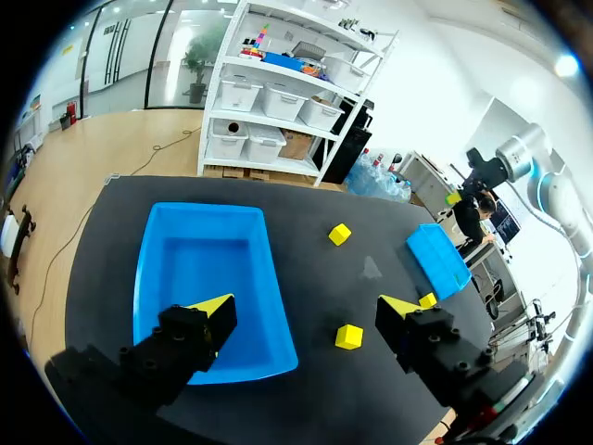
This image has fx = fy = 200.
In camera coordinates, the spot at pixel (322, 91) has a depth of 1596 millimeters.
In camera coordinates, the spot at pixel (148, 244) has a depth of 185 millimeters.
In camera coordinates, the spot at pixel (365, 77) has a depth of 1156 millimeters.
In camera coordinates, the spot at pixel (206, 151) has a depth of 1346 millimeters.
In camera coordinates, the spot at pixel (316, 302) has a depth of 304 millimeters.
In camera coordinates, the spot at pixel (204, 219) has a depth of 261 millimeters.
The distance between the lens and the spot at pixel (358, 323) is 304 millimeters.
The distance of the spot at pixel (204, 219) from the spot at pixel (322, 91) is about 1913 millimeters.
